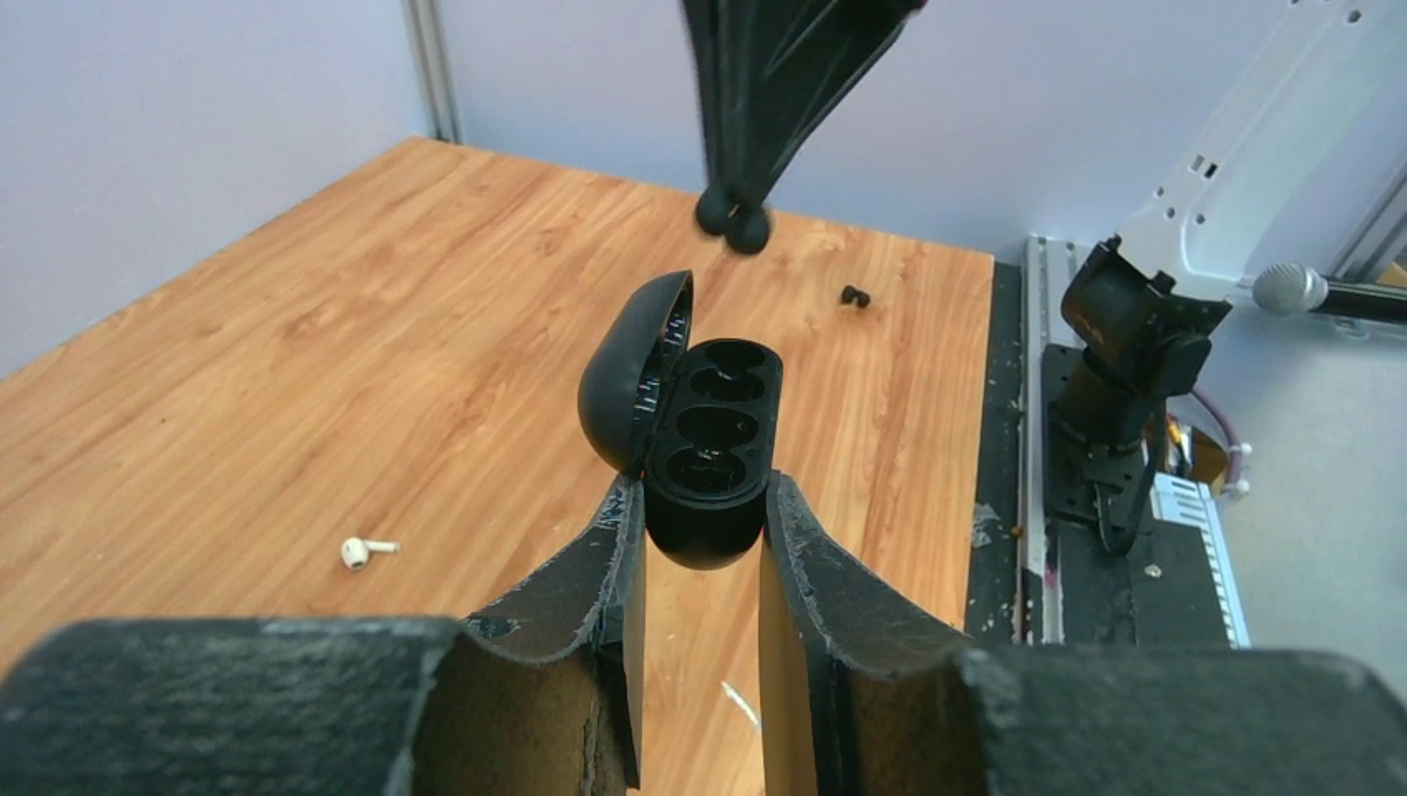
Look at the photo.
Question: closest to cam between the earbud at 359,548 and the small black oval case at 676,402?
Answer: the small black oval case

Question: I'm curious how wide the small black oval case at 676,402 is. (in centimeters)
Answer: ~4.0 cm

